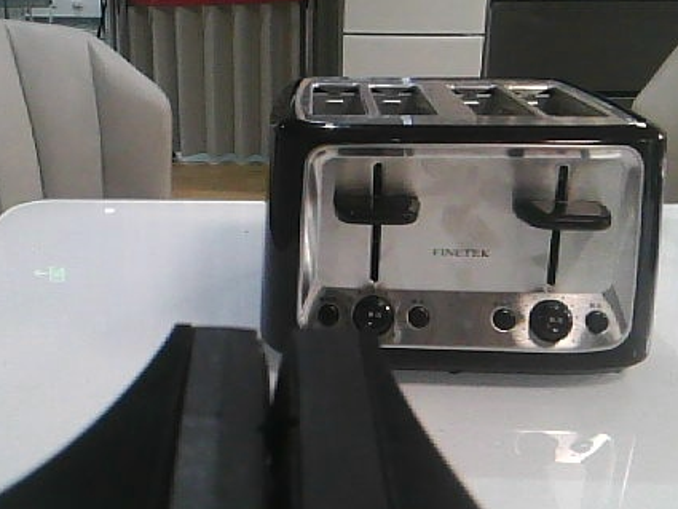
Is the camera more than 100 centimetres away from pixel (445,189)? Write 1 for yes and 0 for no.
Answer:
0
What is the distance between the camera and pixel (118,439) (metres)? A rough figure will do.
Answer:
0.08
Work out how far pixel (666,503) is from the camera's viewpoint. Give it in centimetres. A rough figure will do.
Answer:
44
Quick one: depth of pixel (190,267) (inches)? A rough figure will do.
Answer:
28
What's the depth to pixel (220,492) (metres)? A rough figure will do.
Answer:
0.08
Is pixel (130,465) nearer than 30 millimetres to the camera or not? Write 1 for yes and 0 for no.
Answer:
0
